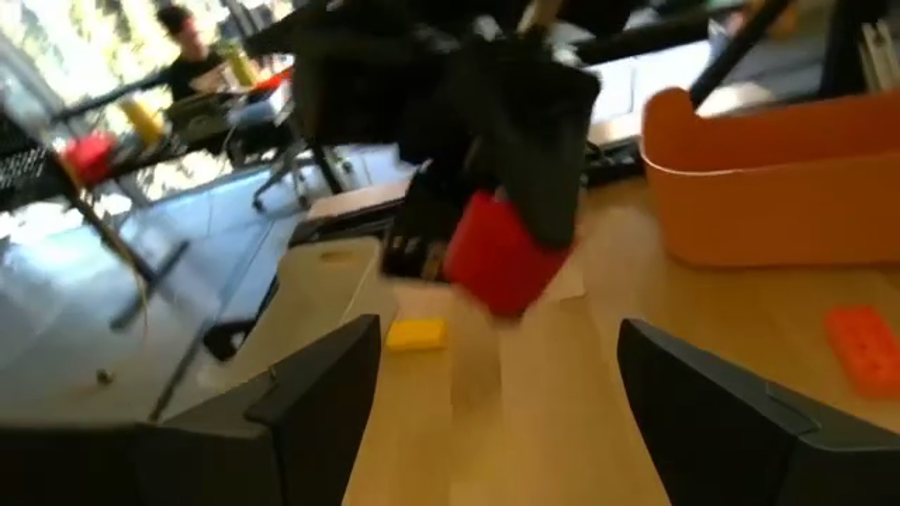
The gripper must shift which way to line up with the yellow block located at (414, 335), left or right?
Left.
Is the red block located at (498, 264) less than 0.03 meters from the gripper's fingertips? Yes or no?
No.
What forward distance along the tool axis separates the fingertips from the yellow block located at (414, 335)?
0.328 meters.
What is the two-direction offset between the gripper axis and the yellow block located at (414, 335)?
0.054 meters to the left, 0.186 meters down.
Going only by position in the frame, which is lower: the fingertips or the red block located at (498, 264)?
The fingertips.
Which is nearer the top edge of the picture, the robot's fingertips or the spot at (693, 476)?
The robot's fingertips.
